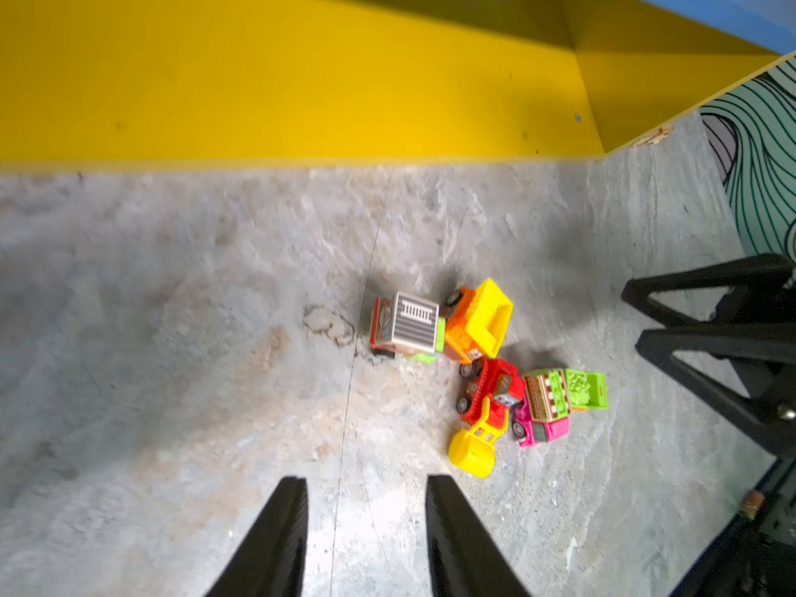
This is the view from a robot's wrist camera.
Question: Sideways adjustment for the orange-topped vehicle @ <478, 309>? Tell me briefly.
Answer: Probably 7 centimeters right.

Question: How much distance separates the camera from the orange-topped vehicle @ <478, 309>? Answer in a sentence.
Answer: I'd say 21 centimeters.

